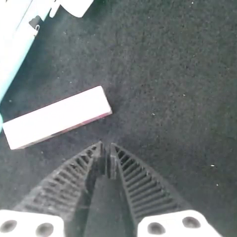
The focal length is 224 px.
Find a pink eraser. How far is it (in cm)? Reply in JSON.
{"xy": [56, 125], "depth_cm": 15.6}
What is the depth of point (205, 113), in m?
0.168
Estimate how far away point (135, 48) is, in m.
0.174
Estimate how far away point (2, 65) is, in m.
0.163
